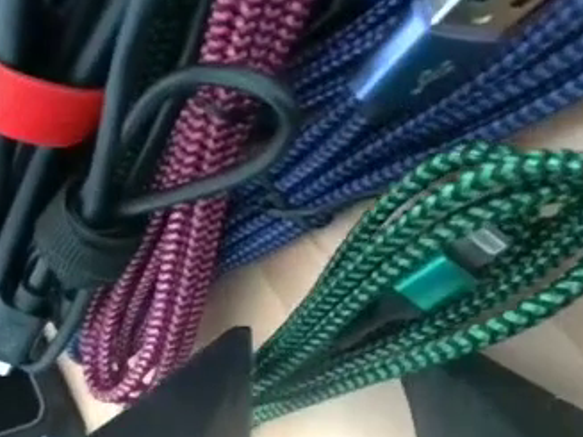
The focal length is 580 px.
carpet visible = NO
real distance point [369, 325] to the red strap seen at [13, 88] = 6.7 centimetres
